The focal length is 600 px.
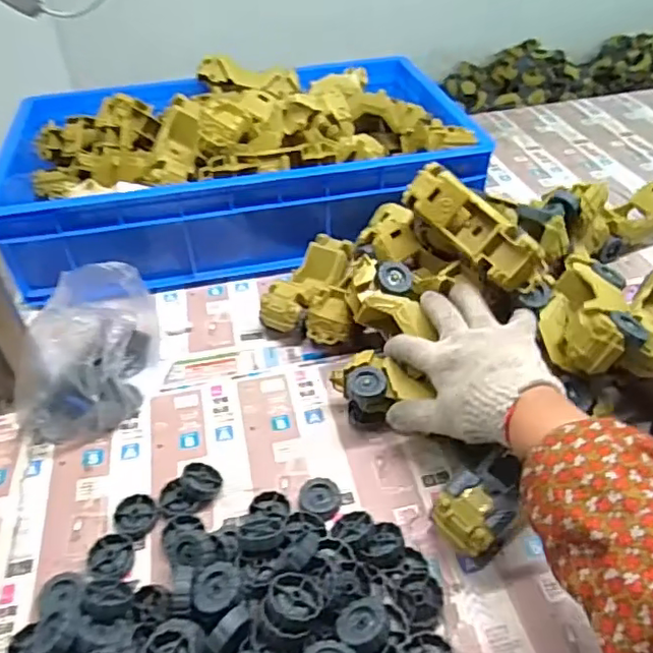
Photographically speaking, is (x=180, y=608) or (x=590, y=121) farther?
(x=590, y=121)

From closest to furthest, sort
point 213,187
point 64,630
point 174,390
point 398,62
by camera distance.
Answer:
point 64,630
point 174,390
point 213,187
point 398,62

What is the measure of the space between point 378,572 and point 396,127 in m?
0.666

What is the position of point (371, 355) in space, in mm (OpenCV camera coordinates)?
(46, 30, 608)

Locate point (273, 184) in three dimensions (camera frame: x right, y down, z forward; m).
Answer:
(-0.067, -0.178, 0.748)

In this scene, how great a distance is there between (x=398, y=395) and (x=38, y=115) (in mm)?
738

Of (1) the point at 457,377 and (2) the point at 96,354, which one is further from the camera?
(2) the point at 96,354

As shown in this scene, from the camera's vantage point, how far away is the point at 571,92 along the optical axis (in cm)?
192.5

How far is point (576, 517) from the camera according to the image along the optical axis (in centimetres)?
36.2

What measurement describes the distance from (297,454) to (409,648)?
20.8 centimetres

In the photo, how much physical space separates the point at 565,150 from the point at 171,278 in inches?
28.78

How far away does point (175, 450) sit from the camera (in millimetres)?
606

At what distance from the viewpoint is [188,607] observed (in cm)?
44.7

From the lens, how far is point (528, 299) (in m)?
0.601

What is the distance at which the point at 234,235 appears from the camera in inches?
33.18

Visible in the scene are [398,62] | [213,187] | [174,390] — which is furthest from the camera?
[398,62]

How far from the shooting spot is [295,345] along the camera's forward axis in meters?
0.713

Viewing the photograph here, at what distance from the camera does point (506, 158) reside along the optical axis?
3.470ft

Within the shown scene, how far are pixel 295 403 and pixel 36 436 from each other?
26.9 centimetres

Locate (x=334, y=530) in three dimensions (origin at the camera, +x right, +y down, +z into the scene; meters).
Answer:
(0.007, 0.179, 0.523)

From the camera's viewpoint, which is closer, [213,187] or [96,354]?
[96,354]

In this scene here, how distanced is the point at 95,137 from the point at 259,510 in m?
0.594

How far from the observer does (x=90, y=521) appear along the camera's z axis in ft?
1.796
